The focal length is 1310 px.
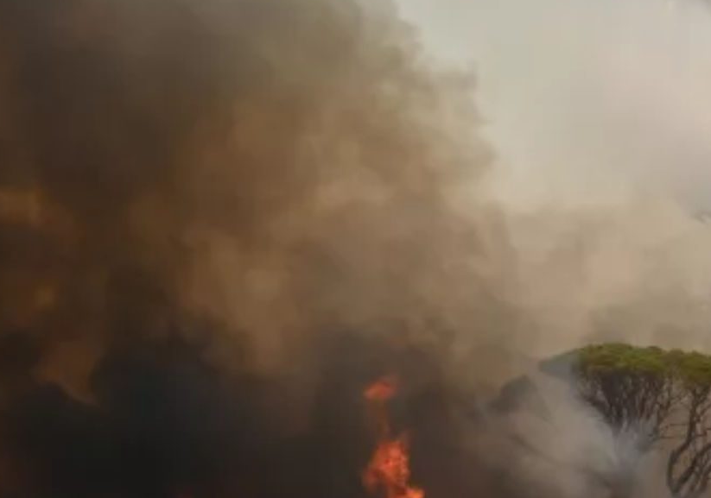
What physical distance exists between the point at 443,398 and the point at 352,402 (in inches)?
167

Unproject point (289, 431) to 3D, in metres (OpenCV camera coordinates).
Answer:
(-1.75, 4.93, 35.74)

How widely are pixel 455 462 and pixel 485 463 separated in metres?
1.52

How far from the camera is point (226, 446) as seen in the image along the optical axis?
3451 cm

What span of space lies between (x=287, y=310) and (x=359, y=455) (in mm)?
4540

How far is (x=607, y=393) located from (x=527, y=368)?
3259 mm

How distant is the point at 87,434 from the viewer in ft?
107

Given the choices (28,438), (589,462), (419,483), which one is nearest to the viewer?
(28,438)

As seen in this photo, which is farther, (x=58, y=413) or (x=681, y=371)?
(x=681, y=371)

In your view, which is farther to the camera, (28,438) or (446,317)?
(446,317)

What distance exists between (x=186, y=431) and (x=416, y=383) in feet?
28.0

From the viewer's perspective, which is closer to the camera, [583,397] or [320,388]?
[320,388]

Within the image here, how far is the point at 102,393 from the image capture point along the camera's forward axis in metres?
33.1

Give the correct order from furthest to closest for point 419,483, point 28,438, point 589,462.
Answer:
point 589,462, point 419,483, point 28,438

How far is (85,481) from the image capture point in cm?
3207

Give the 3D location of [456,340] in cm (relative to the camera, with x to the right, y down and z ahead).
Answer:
(324, 294, 4191)

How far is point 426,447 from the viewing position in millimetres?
38572

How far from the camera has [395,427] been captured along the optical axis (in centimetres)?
3807

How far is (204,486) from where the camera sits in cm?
3340

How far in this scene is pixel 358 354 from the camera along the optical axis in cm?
3858

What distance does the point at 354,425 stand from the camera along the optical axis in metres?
36.8

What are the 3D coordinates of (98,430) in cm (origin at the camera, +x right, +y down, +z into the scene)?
(-622, 443, 3273)

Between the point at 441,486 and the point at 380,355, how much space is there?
425cm
